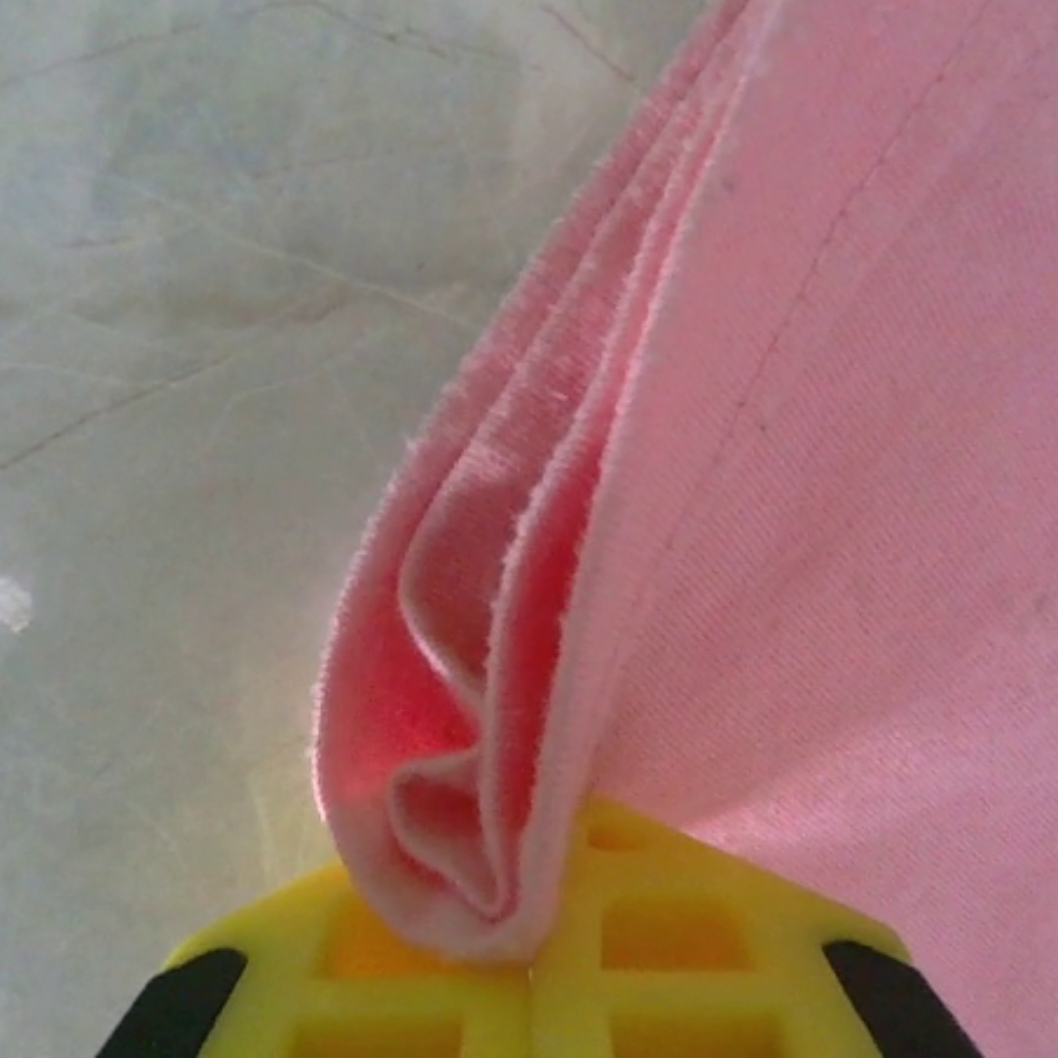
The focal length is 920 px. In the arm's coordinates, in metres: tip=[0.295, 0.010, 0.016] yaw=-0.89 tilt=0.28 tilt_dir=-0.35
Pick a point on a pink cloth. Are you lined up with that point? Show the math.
Pink cloth: at (829, 525)
Spot straight below the gripper: (530, 847)
Error right in the picture ≈ 0.026 m
Error up in the picture ≈ 0.035 m
Picture right, in the arm's axes = (cos(yaw), sin(yaw)) = (cos(-0.89), sin(-0.89)) = (0.629, -0.777)
Picture up, in the arm's axes = (-sin(yaw), cos(yaw)) = (0.777, 0.629)
Move = error right * picture right + error up * picture up = 0.026 * (0.629, -0.777) + 0.035 * (0.777, 0.629) = (0.044, 0.002) m
New position = tip + move = (0.295, 0.010) + (0.044, 0.002) = (0.339, 0.012) m
Distance to move = sqrt(0.044^2 + 0.002^2) = 0.044 m
Lined up (within 0.02 m)? 0.044 >= 0.02, so no
